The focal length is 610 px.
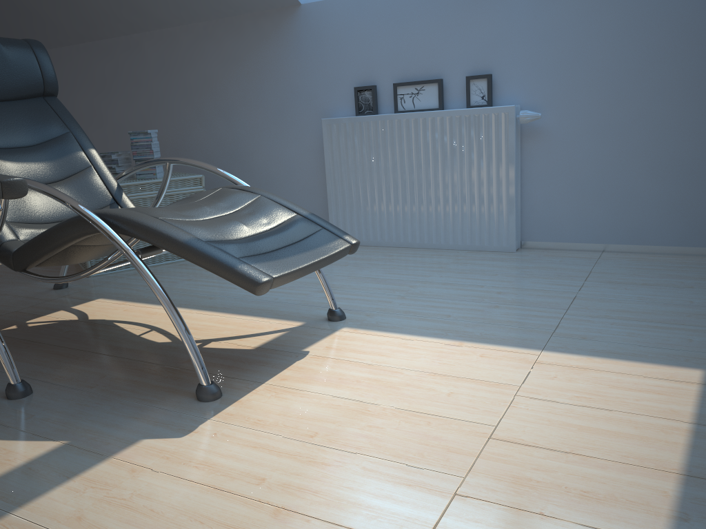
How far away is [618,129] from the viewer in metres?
3.13

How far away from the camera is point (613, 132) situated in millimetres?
3142

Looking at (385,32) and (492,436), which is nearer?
(492,436)

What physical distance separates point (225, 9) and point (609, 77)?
2440 mm

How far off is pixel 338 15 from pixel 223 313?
6.86 feet

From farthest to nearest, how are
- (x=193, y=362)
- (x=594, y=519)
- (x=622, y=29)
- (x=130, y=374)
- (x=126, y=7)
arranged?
(x=126, y=7) > (x=622, y=29) > (x=130, y=374) > (x=193, y=362) > (x=594, y=519)

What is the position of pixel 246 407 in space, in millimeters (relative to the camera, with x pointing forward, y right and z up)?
(1740, -303, -407)

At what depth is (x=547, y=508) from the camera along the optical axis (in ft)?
3.98

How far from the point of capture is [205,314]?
8.69 ft

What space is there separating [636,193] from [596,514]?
2.37 m

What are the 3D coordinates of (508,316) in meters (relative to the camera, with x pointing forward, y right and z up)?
(2.36, 0.60, -0.20)

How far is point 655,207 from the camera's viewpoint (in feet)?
10.3

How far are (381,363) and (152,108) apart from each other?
11.2 feet

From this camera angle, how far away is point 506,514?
1203 mm

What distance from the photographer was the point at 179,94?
4455mm

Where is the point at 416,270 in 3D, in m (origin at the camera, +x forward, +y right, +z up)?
(3.16, 0.33, -0.03)

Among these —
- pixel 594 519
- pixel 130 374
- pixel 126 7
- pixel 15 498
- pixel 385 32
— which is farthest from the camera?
pixel 126 7

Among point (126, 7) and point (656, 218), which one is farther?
point (126, 7)

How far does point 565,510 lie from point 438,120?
259 cm

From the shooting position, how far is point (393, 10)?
140 inches

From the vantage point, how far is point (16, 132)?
2.64 metres

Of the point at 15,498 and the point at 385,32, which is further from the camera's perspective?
the point at 385,32

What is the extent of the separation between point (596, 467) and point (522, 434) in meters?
0.20
